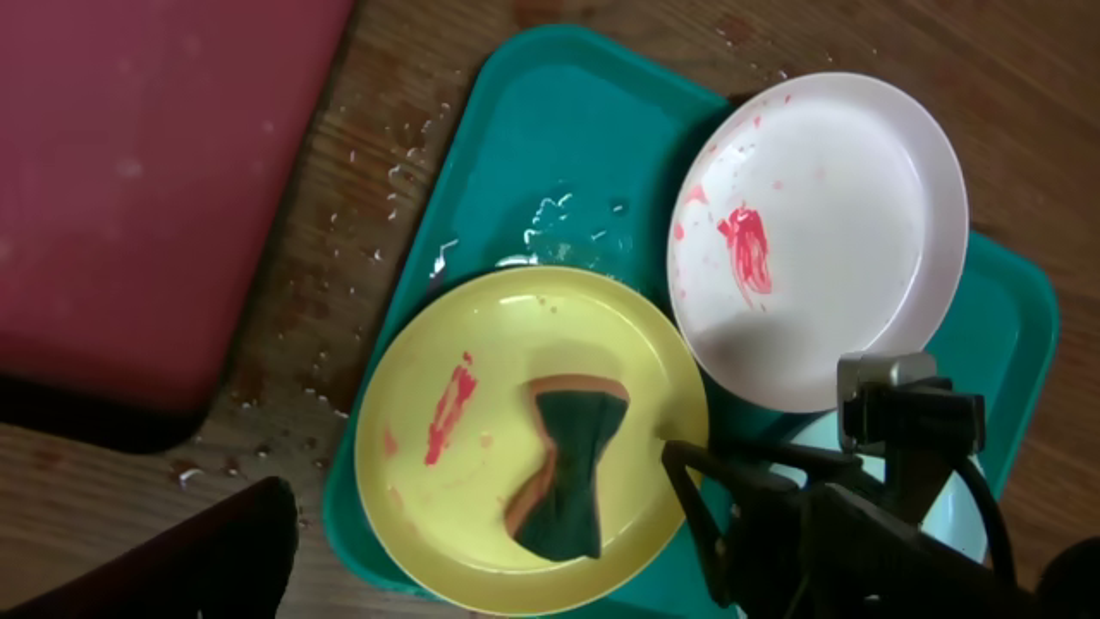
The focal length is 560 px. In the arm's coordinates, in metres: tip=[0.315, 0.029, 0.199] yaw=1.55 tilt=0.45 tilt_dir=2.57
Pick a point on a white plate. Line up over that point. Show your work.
White plate: pixel (822, 217)
Spot straight below the gripper: (455, 345)
Error right in the picture ≈ 0.212 m
Error up in the picture ≈ 0.071 m
Picture right, in the arm's axes = (cos(yaw), sin(yaw)) = (cos(1.55), sin(1.55)) = (0.021, 1.000)
Picture up, in the arm's axes = (-sin(yaw), cos(yaw)) = (-1.000, 0.021)
Move = error right × picture right + error up × picture up = 0.212 × (0.021, 1.000) + 0.071 × (-1.000, 0.021) = (-0.067, 0.213) m
Goal = tip + move = (0.315, 0.029) + (-0.067, 0.213) = (0.248, 0.242) m
Distance to move = √((-0.067)² + 0.213²) = 0.223 m
Lined up before the move (within 0.02 m)? 0.223 ≥ 0.02, so no
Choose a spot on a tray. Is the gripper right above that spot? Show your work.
Tray: pixel (586, 128)
Spot straight below the gripper: (455, 345)
Error right in the picture ≈ 0.069 m
Error up in the picture ≈ 0.115 m
Picture right, in the arm's axes = (cos(yaw), sin(yaw)) = (cos(1.55), sin(1.55)) = (0.021, 1.000)
Picture up, in the arm's axes = (-sin(yaw), cos(yaw)) = (-1.000, 0.021)
Move = error right × picture right + error up × picture up = 0.069 × (0.021, 1.000) + 0.115 × (-1.000, 0.021) = (-0.114, 0.071) m
Goal = tip + move = (0.315, 0.029) + (-0.114, 0.071) = (0.201, 0.100) m
Distance to move = √((-0.114)² + 0.071²) = 0.134 m
Lined up (within 0.02 m)? 0.134 ≥ 0.02, so no
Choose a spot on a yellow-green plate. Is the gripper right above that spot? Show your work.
Yellow-green plate: pixel (540, 320)
Spot straight below the gripper: (455, 345)
Error right in the picture ≈ 0.045 m
Error up in the picture ≈ 0.013 m
Picture right, in the arm's axes = (cos(yaw), sin(yaw)) = (cos(1.55), sin(1.55)) = (0.021, 1.000)
Picture up, in the arm's axes = (-sin(yaw), cos(yaw)) = (-1.000, 0.021)
Move = error right × picture right + error up × picture up = 0.045 × (0.021, 1.000) + 0.013 × (-1.000, 0.021) = (-0.012, 0.045) m
Goal = tip + move = (0.315, 0.029) + (-0.012, 0.045) = (0.303, 0.074) m
Distance to move = √((-0.012)² + 0.045²) = 0.047 m
Lined up (within 0.02 m)? 0.047 ≥ 0.02, so no
